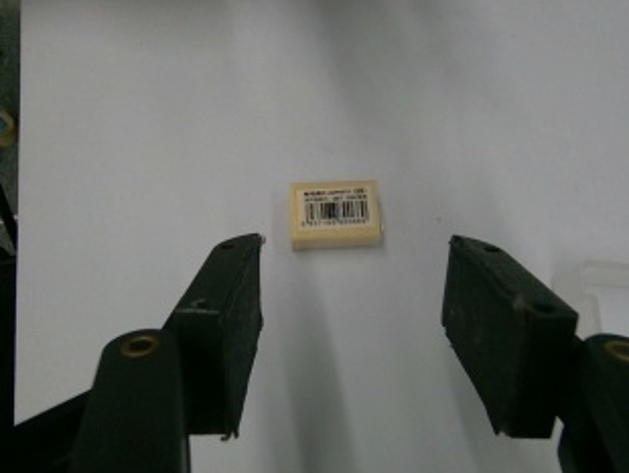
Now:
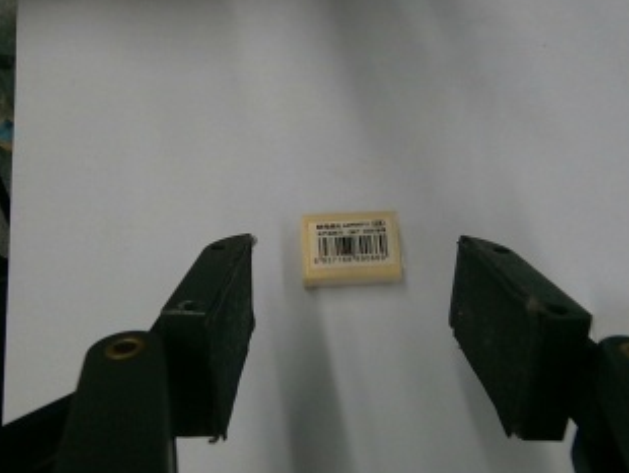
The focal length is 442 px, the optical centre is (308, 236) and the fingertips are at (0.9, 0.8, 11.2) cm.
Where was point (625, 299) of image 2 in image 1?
[579, 258]
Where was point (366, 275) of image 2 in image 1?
[348, 236]
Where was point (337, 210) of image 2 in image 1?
[323, 178]
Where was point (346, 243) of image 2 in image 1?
[330, 208]
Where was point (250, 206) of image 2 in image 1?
[243, 178]
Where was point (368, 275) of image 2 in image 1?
[350, 236]
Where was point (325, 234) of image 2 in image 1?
[312, 200]
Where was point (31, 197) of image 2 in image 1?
[36, 188]
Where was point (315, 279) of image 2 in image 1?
[302, 240]
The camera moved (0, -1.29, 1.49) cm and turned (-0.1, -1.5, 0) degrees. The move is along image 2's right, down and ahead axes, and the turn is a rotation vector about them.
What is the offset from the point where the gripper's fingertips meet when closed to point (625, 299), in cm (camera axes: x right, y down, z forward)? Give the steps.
Same point in image 1: (579, 258)
Lens distortion: small
Without the rotation = (579, 258) rotated by (0.1, 1.5, 0) degrees = (595, 258)
Parallax in y = 258 - 299 = -41 px
Pixels from centre = 258 - 236 = 22 px
Depth = (focal length · move down - pixels from centre · move ahead) / parallax = (442 · (-1.29) - 22 · 1.49) / (-41) = (-570.18 - 32.78) / (-41) = -602.96 / (-41) = 14.7 cm
Right of the camera ≈ 10.7 cm
Down from the camera ≈ 2.1 cm
From the fingertips = (right, down, depth) - fingertips = (10.7, 2.1, 14.7) - (0.9, 0.8, 11.2) = (9.8, 1.3, 3.5) cm
Would the fingertips close on that exact spot? no
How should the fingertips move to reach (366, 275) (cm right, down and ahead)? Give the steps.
Same point in image 1: (348, 236)
Lens distortion: small
Without the rotation = (348, 236) rotated by (0.1, 1.5, 0) degrees = (360, 235)
Parallax in y = 235 - 275 = -40 px
Pixels from centre = 235 - 236 = -1 px
Depth = (focal length · move down - pixels from centre · move ahead) / parallax = (442 · (-1.29) - (-1) · 1.49) / (-40) = (-570.18 - (-1.49)) / (-40) = -568.69 / (-40) = 14.2 cm
Right of the camera = (x - centre x) · depth / focal length = (366 - 308) · 14.2 / 442 = 1.9 cm
Down from the camera = (y - centre y) · depth / focal length = (275 - 236) · 14.2 / 442 = 1.3 cm
From the fingertips = (right, down, depth) - fingertips = (1.9, 1.3, 14.2) - (0.9, 0.8, 11.2) = (1.0, 0.5, 3.0) cm
Would the fingertips close on that exact spot? no
